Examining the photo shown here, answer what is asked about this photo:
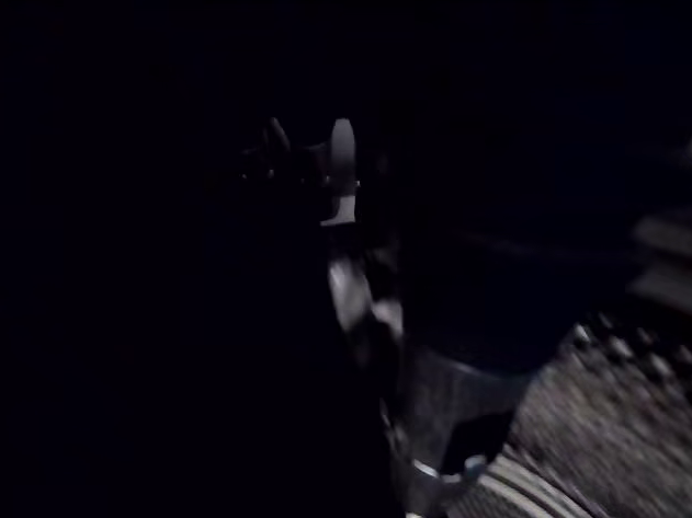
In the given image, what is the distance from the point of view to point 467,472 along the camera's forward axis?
63mm

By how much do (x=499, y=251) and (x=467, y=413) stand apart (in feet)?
0.089

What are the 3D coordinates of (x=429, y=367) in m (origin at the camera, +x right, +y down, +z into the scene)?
(0.013, 0.017, 0.051)

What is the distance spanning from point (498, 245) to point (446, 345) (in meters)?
0.016

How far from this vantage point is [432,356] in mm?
50

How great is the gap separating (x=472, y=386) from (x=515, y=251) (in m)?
0.021

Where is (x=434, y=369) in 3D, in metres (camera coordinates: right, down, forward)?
(0.014, 0.017, 0.050)

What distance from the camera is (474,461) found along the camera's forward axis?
0.201 feet

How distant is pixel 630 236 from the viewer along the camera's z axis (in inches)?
1.96

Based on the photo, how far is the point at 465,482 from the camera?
0.064 meters

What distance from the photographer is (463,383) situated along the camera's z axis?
0.049 metres

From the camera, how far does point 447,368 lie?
4.9 cm

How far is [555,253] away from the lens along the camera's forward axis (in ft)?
0.151

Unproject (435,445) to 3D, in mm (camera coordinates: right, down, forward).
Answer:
(16, 33, 58)

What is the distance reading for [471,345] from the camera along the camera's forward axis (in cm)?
4.8

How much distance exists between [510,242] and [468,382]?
22 mm
